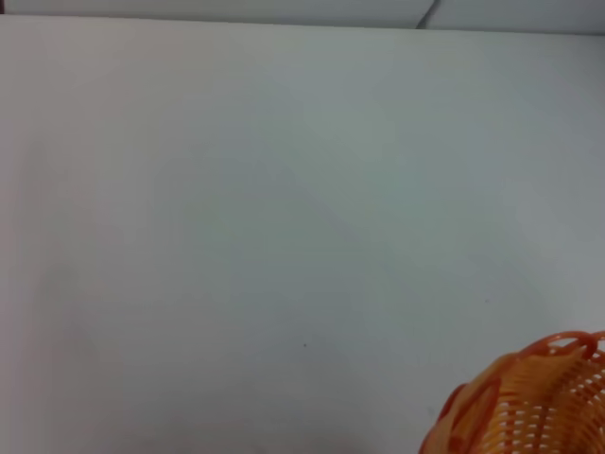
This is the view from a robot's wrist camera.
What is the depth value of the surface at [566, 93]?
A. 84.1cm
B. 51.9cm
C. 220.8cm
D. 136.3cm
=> B
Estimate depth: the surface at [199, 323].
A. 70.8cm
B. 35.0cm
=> B
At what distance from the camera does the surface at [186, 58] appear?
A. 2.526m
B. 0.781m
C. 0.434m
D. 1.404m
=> C
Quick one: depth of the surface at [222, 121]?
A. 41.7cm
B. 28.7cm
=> A
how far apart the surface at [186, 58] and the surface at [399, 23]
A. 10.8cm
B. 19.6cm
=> B
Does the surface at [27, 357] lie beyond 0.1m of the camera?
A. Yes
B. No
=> A
